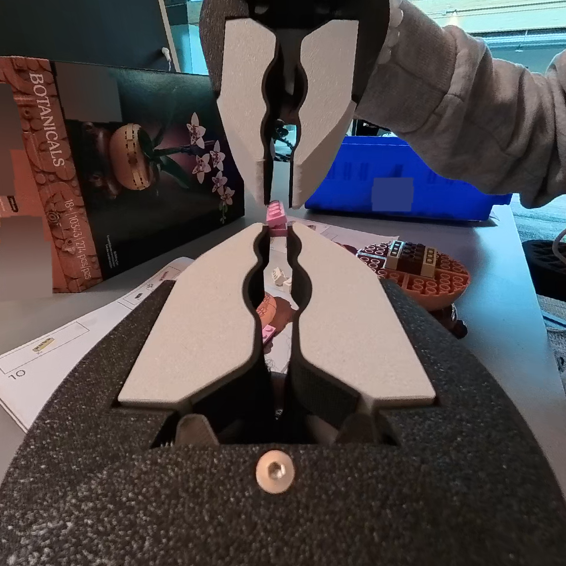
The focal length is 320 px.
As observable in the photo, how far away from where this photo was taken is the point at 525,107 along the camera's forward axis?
0.856 feet

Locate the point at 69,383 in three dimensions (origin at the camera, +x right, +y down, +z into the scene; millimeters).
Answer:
(-45, 21, 69)

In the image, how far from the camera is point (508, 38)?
4.548 meters

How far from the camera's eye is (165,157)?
1.077 ft

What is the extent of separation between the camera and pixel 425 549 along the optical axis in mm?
47

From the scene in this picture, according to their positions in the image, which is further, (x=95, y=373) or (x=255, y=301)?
(x=255, y=301)

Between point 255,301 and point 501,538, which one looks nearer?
point 501,538

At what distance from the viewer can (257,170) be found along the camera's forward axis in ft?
0.469

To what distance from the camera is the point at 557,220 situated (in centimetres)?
247.8

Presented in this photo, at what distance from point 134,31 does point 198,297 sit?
0.487 metres

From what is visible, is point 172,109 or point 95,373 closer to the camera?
point 95,373

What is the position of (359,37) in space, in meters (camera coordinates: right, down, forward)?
(0.035, -0.116, 0.140)

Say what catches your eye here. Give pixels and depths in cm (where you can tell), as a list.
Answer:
- round orange-brown studded model (428, 276): 22.7 cm
- instruction booklet (59, 367)
- blue bin (444, 192): 44.9 cm
- small pink brick (275, 218): 13.2 cm

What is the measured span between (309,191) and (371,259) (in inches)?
4.70

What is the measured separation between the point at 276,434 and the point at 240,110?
165mm

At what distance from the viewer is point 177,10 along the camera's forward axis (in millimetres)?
4478

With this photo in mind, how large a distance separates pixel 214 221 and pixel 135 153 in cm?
14.9

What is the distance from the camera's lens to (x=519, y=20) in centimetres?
433.7
